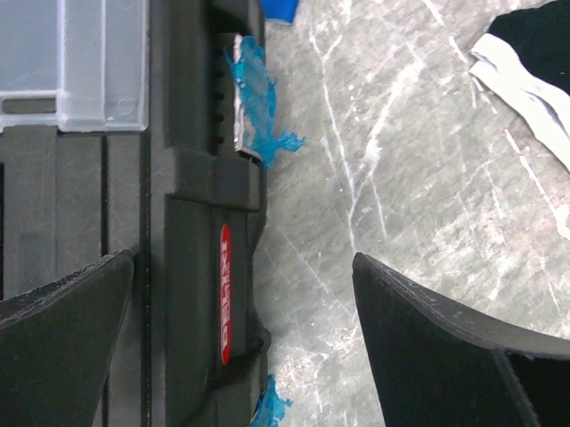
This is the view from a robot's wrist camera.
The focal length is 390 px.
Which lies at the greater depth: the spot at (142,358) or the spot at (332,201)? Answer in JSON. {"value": "spot at (332,201)"}
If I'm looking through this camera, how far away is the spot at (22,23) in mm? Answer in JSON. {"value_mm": 150}
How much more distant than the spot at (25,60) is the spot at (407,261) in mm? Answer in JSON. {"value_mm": 209}
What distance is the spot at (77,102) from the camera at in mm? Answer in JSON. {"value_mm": 150}
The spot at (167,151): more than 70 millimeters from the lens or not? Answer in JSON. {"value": true}
